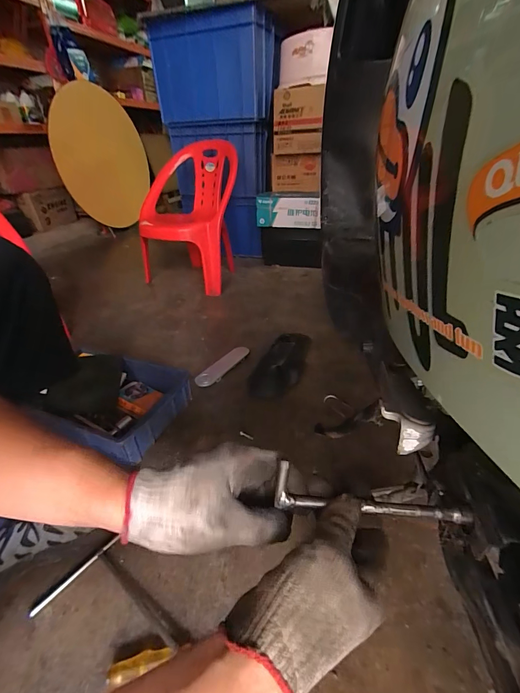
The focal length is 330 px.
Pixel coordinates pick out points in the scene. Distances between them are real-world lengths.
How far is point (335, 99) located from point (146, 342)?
87.6 centimetres

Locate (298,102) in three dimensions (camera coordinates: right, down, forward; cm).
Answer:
(16.1, -102.8, 137.2)

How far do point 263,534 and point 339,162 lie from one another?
93.4cm

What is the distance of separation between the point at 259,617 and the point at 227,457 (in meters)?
0.103

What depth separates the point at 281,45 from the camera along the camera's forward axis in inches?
52.59

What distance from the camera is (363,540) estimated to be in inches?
9.64

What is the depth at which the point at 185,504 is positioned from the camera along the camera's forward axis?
0.777 feet

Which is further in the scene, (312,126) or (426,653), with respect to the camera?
(312,126)

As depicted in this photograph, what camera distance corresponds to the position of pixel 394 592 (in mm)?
450

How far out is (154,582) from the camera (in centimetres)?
47.6

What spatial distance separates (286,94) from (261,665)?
67.78 inches

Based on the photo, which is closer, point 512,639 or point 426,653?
point 512,639

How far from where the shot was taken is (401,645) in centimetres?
40.3

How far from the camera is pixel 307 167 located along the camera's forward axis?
5.103ft

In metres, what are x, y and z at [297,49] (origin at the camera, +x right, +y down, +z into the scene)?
(0.149, -1.190, 1.303)

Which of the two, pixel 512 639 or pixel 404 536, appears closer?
pixel 512 639

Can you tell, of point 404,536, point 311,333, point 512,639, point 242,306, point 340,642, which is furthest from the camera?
point 242,306

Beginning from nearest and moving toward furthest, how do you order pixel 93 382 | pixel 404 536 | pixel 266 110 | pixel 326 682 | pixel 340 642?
1. pixel 340 642
2. pixel 326 682
3. pixel 404 536
4. pixel 93 382
5. pixel 266 110

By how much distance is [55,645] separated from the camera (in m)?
0.424

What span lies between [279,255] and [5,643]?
1645mm

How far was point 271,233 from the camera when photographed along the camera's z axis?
164.3 centimetres

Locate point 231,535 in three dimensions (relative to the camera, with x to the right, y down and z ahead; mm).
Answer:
(-21, 137, 235)
